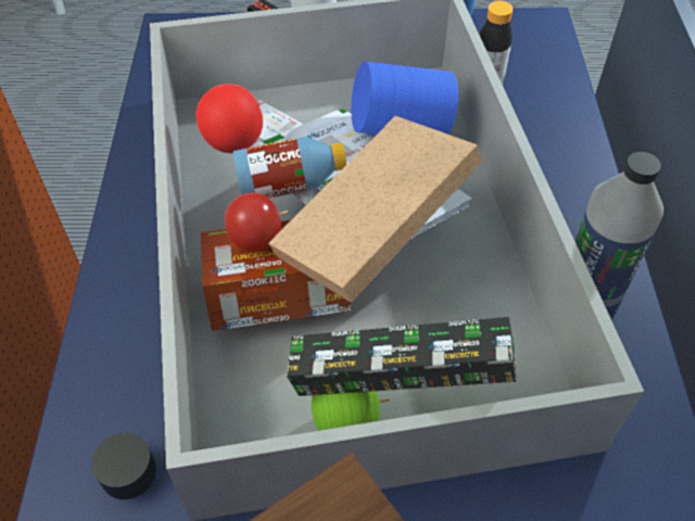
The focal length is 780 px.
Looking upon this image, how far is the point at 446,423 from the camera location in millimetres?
643

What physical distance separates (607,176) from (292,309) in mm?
446

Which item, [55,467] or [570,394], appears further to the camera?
[55,467]

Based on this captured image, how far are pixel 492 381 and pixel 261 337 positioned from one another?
0.269 m

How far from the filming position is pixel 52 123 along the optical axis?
211.7 cm

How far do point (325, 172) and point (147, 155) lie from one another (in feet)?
0.952

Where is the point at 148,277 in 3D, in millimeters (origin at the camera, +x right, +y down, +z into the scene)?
(-228, 19, 884)

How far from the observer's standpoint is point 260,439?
29.90 inches

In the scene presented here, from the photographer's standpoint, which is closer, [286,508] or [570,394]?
[286,508]

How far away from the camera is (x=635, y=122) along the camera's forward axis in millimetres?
1164

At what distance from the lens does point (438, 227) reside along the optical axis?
92.5 centimetres

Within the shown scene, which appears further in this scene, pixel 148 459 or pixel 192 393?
pixel 192 393

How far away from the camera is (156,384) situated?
0.799 m

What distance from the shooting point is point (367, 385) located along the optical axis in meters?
0.696

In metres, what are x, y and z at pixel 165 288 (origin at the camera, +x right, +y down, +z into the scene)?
(-0.171, 0.026, 0.727)

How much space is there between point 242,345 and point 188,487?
0.656 feet

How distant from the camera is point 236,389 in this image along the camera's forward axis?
0.793 m

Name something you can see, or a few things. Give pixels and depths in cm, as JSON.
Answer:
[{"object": "bottle", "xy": [287, 166], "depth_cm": 82.6}, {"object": "box", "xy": [403, 357], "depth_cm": 67.3}, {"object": "cap", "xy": [124, 466], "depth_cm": 71.2}, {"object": "mug", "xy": [403, 97], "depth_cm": 90.6}]
